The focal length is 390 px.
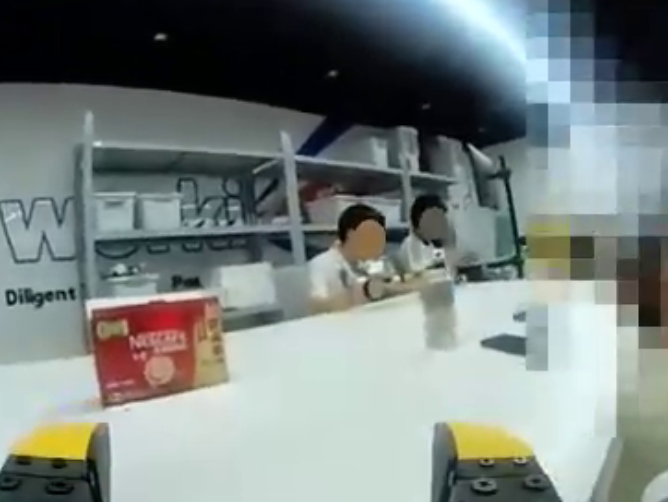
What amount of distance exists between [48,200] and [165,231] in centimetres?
96.9

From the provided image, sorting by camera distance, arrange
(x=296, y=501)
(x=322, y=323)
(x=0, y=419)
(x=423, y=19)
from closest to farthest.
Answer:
(x=296, y=501) < (x=0, y=419) < (x=322, y=323) < (x=423, y=19)

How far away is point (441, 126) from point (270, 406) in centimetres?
480.9

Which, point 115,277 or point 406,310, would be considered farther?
point 115,277

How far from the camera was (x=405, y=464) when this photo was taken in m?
0.344

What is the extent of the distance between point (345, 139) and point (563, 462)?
4253 millimetres

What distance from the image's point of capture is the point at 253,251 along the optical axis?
3.309 metres

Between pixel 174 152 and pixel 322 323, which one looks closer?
pixel 322 323

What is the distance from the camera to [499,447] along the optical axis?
93 millimetres

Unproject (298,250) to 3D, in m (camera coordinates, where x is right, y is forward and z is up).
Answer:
(-0.264, 2.868, 0.007)

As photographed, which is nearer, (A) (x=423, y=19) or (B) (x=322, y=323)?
(B) (x=322, y=323)

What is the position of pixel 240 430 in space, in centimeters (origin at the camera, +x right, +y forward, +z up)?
(-11.6, 46.0, -23.4)

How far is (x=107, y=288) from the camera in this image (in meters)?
2.013

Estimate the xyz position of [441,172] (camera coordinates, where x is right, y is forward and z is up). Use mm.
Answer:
(1425, 4927, 1013)

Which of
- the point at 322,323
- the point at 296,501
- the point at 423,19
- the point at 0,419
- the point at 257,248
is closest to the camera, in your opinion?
the point at 296,501

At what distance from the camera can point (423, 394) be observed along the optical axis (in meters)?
0.542

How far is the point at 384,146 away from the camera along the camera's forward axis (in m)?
3.889

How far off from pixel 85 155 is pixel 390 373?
80.78 inches

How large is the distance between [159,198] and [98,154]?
495 millimetres

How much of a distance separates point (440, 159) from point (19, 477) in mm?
5268

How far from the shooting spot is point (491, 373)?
1.894ft

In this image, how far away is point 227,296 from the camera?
8.355 feet

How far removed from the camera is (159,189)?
2765 millimetres
